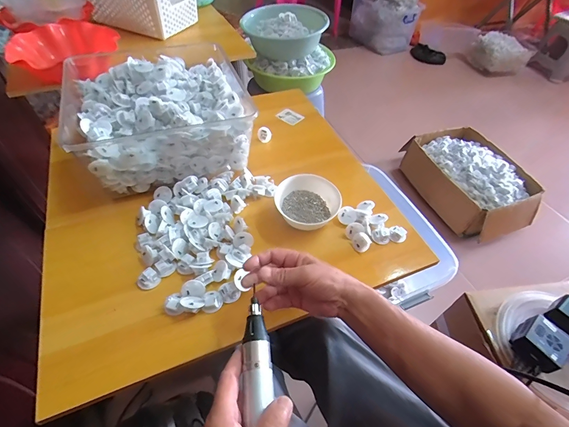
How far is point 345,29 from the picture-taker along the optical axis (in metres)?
2.13

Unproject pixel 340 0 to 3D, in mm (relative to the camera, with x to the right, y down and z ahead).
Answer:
(353, -1319, 1996)

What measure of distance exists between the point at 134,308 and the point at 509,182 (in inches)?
47.47

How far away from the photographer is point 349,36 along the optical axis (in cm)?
216.2

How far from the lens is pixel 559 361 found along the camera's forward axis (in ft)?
1.76

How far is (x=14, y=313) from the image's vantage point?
637mm

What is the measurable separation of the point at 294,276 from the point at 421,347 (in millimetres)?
170

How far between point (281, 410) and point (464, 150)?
1178mm

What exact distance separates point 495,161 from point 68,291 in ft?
4.19

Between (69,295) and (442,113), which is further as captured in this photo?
(442,113)

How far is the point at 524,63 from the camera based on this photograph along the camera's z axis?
66.01 inches

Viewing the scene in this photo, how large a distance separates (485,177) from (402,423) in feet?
3.08

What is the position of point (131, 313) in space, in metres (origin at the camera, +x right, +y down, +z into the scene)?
(-0.218, 0.143, 0.459)

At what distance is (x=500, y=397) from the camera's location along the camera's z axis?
321 millimetres

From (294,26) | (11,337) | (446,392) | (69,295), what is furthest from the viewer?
(294,26)

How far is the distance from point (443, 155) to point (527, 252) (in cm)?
45.4

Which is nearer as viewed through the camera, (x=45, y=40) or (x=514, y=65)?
(x=45, y=40)

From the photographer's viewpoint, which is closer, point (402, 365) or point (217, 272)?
point (402, 365)

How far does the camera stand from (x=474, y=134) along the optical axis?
48.54 inches

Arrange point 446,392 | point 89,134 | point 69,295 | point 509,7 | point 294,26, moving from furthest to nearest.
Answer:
point 509,7
point 294,26
point 89,134
point 69,295
point 446,392

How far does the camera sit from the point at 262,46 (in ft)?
3.53

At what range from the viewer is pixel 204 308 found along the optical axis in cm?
45.9

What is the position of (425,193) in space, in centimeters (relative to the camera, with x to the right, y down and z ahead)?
(54.5, -7.4, 121.0)
